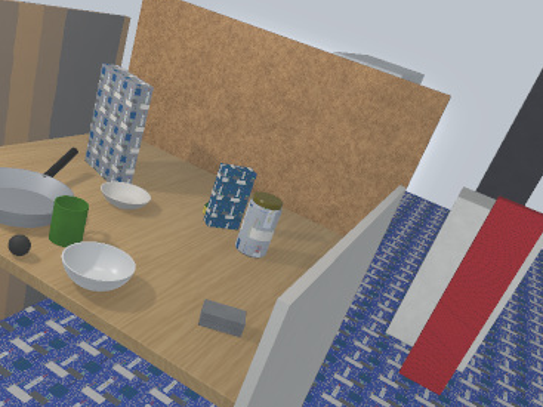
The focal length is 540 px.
How do the jar seen at column 259, row 225 and the bowl seen at column 96, row 265 compare, which is closer to the camera?

the bowl

Please tell me the depth of pixel column 267, row 213 as seen from the camera. Round it.

~1.3 m

From this vantage point, how far off is pixel column 108, row 176? Round it.

~1.5 m

Can you measure the jar seen at column 259, row 225 to the bowl seen at column 96, row 265? Round it.

~0.4 m

